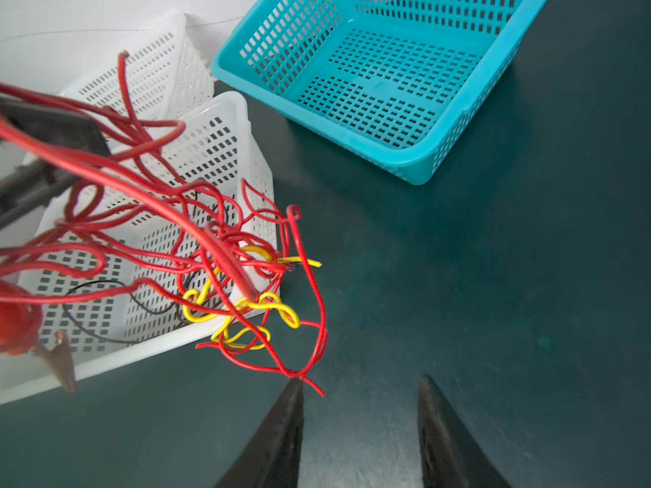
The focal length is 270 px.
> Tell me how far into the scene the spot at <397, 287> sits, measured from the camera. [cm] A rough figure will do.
I'd say 28 cm.
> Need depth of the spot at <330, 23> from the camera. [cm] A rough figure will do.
Roughly 45 cm.
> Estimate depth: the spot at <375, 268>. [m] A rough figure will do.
Maybe 0.30 m.
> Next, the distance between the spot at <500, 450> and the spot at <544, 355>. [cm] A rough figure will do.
I get 8 cm.
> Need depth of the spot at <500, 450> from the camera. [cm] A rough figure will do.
Approximately 20 cm.
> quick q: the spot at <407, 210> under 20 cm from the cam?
nope
